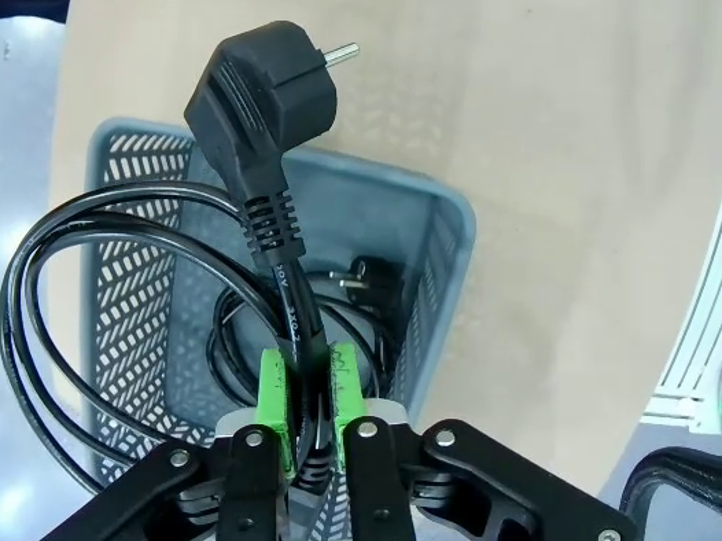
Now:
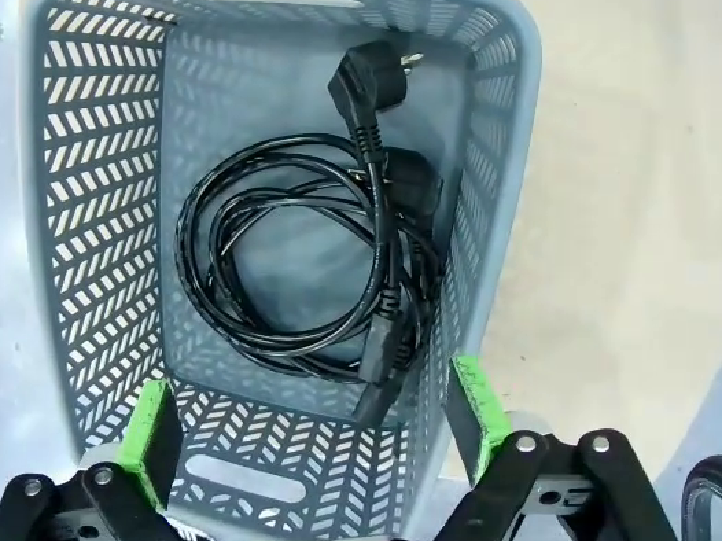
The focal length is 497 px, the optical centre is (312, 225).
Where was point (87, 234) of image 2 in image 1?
[122, 304]
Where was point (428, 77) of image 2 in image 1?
[401, 203]
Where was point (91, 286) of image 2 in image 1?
[120, 343]
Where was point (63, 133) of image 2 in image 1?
hidden
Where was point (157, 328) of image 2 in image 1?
[162, 374]
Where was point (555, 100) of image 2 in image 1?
[500, 227]
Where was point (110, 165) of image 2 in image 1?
[143, 249]
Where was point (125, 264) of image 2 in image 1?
[145, 324]
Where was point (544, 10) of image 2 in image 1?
[500, 154]
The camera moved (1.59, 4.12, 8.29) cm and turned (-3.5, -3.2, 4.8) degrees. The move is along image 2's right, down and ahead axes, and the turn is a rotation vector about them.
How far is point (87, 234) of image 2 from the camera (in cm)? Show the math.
Same point in image 1: (122, 304)
Lens distortion: too large to triangulate
Depth by eye: about 26.7 cm
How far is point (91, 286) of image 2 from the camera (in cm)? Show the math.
Same point in image 1: (120, 343)
Lens distortion: too large to triangulate
Depth by eye: about 27.8 cm
